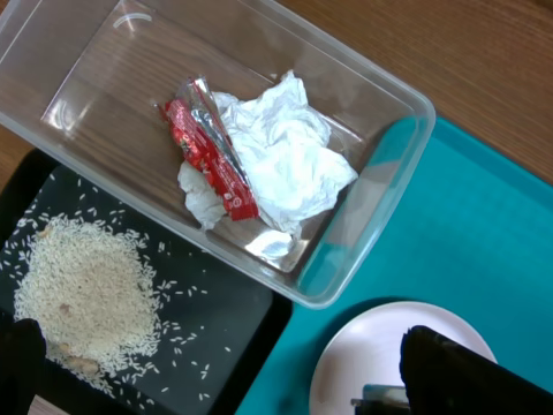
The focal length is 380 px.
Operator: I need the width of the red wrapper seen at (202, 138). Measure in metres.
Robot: Approx. 0.041 m.
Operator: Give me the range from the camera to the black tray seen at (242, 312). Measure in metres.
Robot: Approx. 0.363 m.
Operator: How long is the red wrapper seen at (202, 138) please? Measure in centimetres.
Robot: Approx. 12.3 cm.
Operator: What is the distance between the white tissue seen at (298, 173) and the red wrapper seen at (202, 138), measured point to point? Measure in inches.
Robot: Approx. 3.8 in.
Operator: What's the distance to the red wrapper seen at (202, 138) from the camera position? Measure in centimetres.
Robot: Approx. 32.4 cm.
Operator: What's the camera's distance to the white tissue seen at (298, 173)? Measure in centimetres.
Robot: Approx. 34.8 cm.
